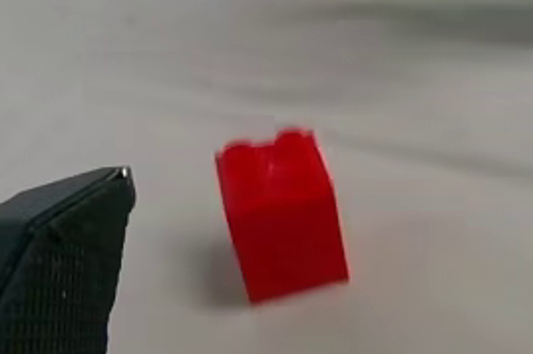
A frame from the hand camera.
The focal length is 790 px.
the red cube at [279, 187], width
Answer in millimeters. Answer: 30
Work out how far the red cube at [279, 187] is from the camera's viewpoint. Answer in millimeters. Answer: 218
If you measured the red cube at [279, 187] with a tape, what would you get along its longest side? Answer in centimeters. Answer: 4.5
